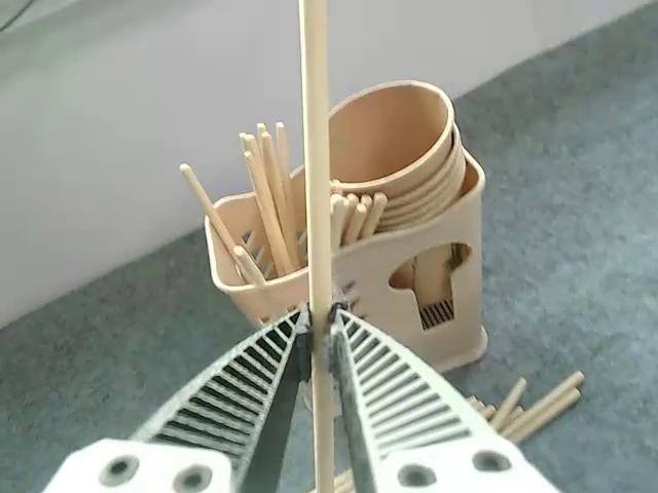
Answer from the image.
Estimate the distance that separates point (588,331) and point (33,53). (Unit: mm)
About 464 mm.
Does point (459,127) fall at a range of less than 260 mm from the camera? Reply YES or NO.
NO.
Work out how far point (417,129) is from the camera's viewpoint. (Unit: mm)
About 255 mm.
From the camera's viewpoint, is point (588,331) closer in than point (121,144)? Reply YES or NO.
YES.
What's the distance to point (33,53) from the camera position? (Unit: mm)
About 361 mm.
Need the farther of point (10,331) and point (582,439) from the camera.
Point (10,331).
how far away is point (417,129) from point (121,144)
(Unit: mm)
About 305 mm.
